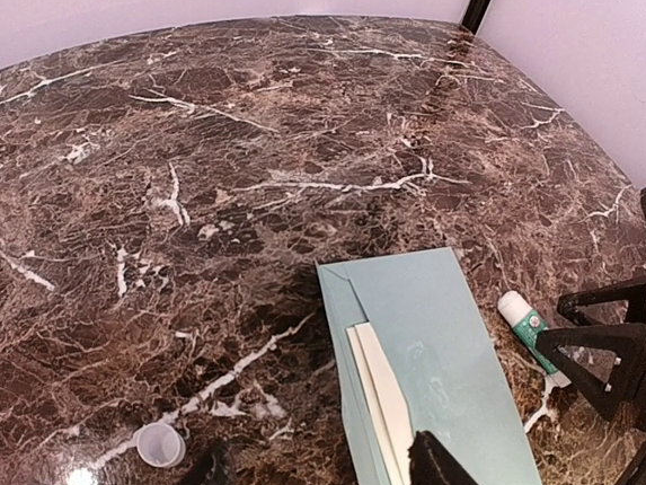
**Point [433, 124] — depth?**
about 0.419m

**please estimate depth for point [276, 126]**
about 0.363m

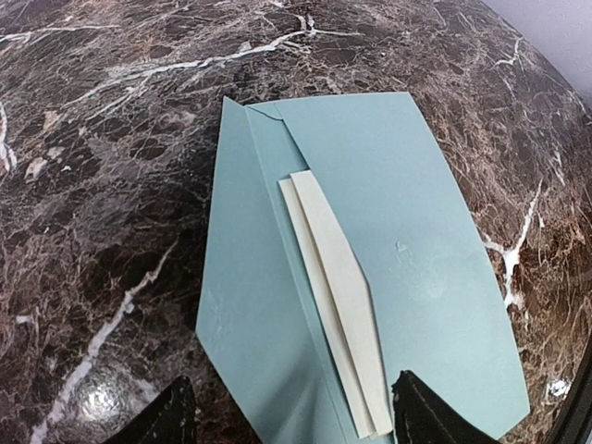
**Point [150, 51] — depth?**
about 0.182m

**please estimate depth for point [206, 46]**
about 0.191m

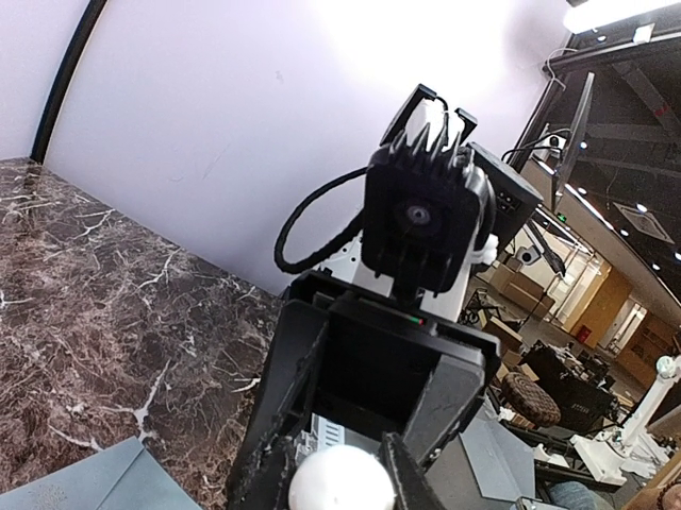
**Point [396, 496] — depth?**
about 0.062m

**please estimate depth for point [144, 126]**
about 0.695m

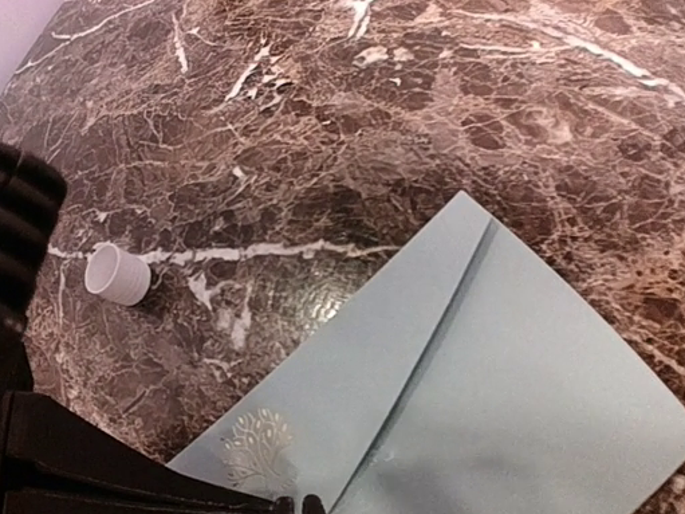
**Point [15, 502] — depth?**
about 0.070m

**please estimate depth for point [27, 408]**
about 0.087m

